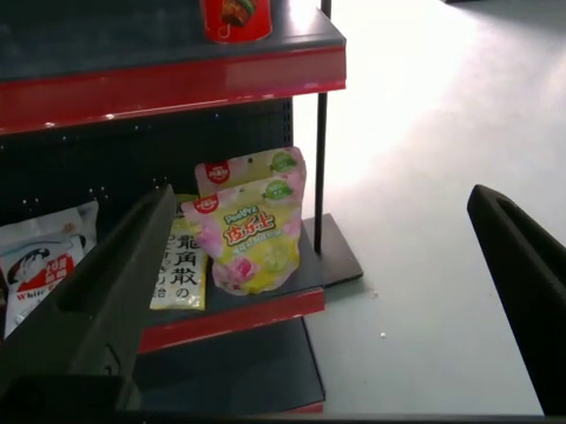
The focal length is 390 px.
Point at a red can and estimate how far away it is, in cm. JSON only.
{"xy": [237, 18], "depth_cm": 34.2}
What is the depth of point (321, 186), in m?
1.12
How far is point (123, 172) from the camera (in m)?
0.76
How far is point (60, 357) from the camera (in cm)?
6.8
